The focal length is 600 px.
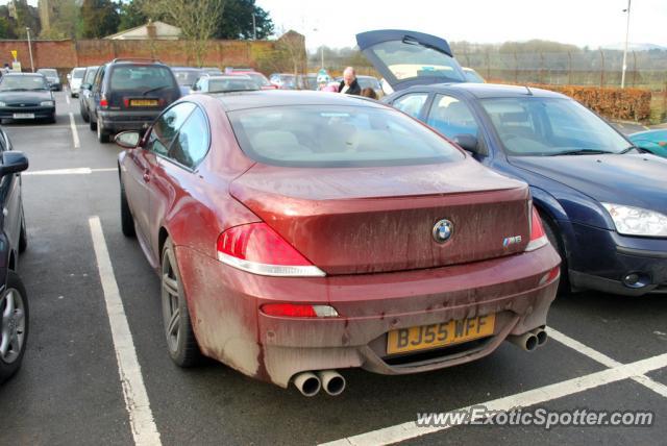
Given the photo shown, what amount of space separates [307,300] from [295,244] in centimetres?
25

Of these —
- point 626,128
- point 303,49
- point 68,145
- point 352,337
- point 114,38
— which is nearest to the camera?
point 352,337

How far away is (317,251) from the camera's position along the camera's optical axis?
8.38 ft

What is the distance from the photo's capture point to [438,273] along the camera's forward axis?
271cm

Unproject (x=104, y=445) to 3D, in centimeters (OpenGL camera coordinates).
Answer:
(-104, -101, -272)

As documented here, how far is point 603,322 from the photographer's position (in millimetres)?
4164

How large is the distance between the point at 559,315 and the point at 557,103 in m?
2.28

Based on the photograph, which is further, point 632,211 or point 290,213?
point 632,211

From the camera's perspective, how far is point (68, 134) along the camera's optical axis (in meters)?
15.1

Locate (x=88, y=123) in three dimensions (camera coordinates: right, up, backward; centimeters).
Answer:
(-743, 301, -1808)

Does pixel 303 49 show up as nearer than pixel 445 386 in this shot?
No

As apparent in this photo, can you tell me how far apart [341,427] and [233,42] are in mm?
64092

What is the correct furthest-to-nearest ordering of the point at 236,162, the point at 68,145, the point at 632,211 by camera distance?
the point at 68,145 → the point at 632,211 → the point at 236,162

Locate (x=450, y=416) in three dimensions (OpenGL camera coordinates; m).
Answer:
(0.58, -0.96, -2.98)

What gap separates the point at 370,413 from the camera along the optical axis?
118 inches

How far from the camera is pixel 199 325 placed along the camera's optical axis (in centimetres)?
292

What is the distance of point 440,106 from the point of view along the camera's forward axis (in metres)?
5.86

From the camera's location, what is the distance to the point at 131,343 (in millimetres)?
3730

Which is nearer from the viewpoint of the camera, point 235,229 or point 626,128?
point 235,229

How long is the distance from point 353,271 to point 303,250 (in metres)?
0.24

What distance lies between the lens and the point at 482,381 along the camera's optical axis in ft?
10.9

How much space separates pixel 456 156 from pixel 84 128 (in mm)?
15356

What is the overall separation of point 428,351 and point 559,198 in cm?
207
